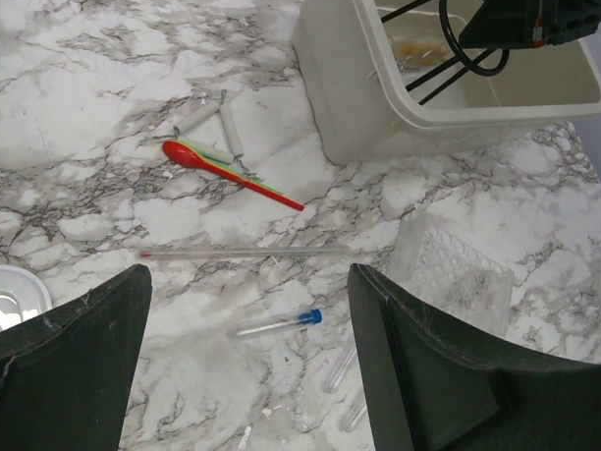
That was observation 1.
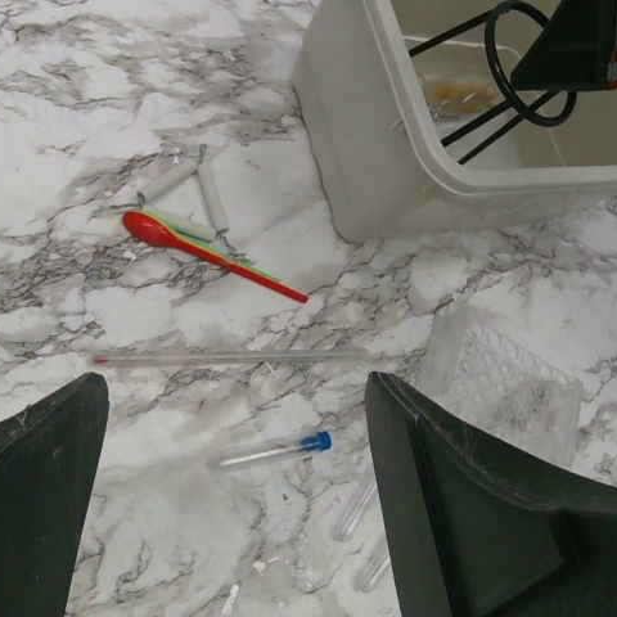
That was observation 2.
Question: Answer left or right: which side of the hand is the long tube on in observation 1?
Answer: Left.

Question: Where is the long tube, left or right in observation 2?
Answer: Left.

